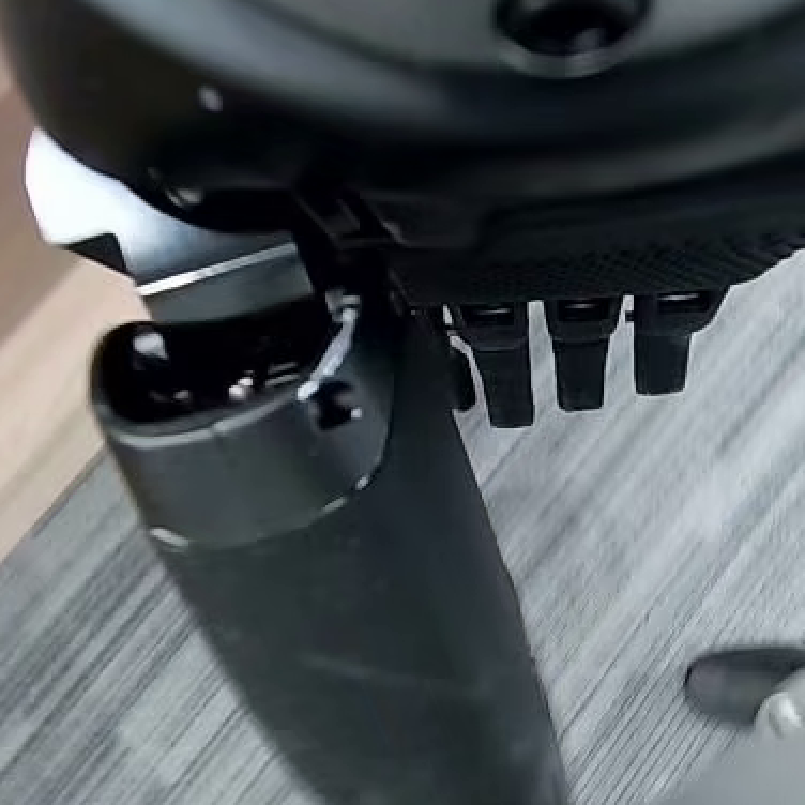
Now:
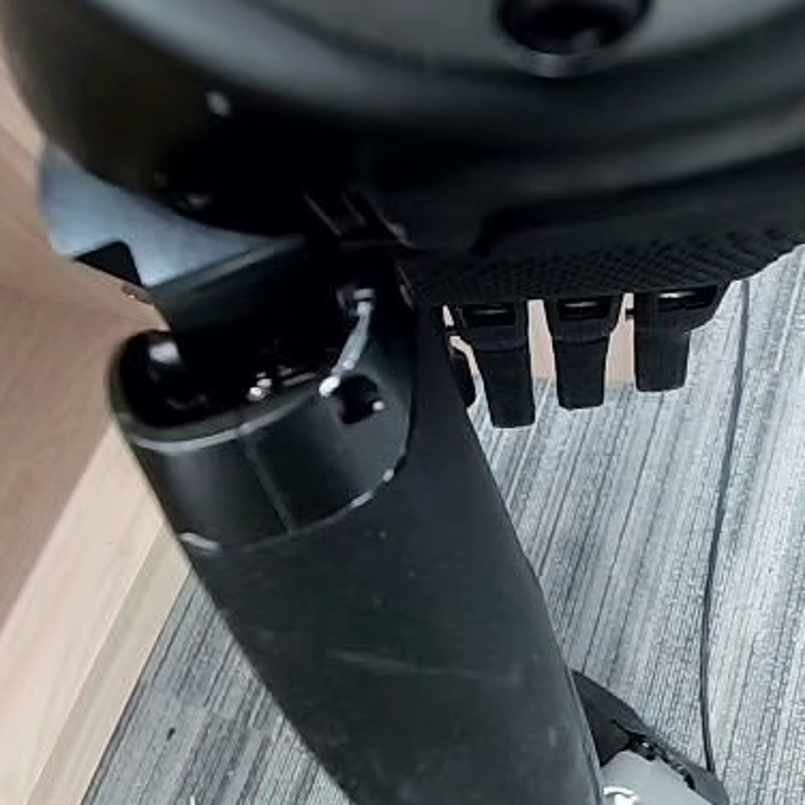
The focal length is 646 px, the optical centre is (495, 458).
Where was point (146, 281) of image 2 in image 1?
on the gripper
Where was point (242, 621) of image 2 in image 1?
on the gripper
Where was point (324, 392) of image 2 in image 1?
moved
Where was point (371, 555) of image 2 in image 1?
on the gripper
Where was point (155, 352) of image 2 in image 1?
on the gripper
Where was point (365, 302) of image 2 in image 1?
on the gripper
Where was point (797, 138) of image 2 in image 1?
on the gripper
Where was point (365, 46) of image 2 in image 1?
on the gripper
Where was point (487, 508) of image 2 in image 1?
on the gripper
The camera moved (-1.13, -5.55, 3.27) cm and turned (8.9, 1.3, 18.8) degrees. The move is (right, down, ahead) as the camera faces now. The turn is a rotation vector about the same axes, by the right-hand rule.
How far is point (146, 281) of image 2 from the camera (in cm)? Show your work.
In image 1: it moves with the camera, so can't triangulate
Depth by eye ≈ 6.5 cm
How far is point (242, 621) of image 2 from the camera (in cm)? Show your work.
In image 1: it moves with the camera, so can't triangulate
Depth by eye ≈ 8.4 cm
